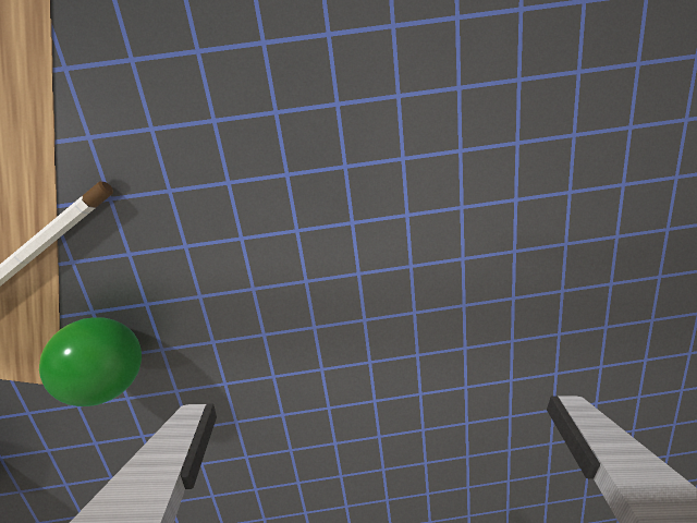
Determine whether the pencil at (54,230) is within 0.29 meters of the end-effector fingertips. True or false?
true
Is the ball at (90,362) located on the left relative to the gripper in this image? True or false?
true
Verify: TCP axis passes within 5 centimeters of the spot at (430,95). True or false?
false
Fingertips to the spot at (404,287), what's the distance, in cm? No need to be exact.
approx 13 centimeters
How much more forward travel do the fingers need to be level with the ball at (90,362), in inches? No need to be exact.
Close to 3 inches.
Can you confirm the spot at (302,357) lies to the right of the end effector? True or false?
false
